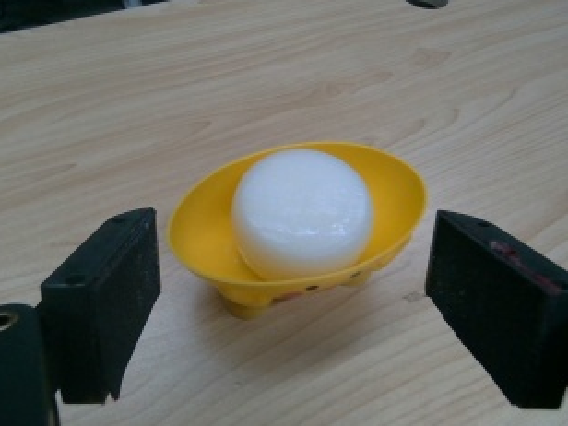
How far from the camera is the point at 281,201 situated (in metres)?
0.180

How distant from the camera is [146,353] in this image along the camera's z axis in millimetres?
197

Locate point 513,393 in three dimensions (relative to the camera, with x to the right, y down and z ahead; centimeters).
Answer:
(4.2, 3.3, 7.6)

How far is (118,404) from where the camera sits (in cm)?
18.3

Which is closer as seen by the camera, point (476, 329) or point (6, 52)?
point (476, 329)

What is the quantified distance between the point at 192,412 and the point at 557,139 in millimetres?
321

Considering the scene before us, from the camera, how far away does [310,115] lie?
1.011 ft

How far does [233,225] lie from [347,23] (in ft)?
0.937

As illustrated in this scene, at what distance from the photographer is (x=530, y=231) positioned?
266 mm

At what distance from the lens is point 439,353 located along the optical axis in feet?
0.704

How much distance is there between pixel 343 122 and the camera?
0.307 meters

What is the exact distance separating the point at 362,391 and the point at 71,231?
0.609 feet

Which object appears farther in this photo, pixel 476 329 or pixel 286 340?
pixel 286 340

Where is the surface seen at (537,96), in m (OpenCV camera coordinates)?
(0.210, -0.097, 0.346)

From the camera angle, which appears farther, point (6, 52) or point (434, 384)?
point (6, 52)

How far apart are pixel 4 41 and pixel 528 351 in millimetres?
416

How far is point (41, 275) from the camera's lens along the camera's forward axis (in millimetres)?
214
